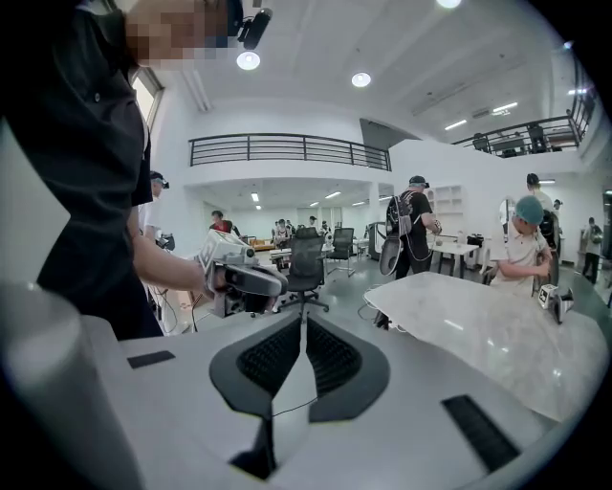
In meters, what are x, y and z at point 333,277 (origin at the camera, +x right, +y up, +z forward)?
(0.589, -0.718, 2.917)

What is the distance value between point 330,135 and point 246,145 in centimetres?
228.4

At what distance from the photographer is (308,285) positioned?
62.40 inches

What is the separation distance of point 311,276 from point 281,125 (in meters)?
3.76

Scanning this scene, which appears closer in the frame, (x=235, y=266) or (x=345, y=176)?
(x=235, y=266)

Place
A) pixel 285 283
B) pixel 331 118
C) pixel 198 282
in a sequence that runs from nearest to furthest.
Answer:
pixel 285 283 < pixel 198 282 < pixel 331 118

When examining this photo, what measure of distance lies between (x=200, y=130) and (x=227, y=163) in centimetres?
135.9

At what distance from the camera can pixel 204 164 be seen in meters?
2.77

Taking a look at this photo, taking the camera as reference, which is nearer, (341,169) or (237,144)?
(237,144)

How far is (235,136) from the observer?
9.564 feet

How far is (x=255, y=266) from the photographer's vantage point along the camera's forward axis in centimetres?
26.1

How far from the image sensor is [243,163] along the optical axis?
298.2 centimetres

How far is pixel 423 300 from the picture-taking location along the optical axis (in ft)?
1.76

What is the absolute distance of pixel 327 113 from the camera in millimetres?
3368

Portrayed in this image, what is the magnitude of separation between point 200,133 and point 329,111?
3621 millimetres

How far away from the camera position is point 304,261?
1986 millimetres

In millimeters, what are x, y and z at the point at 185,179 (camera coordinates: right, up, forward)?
(-2807, 1489, 2690)

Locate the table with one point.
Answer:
(469, 325)
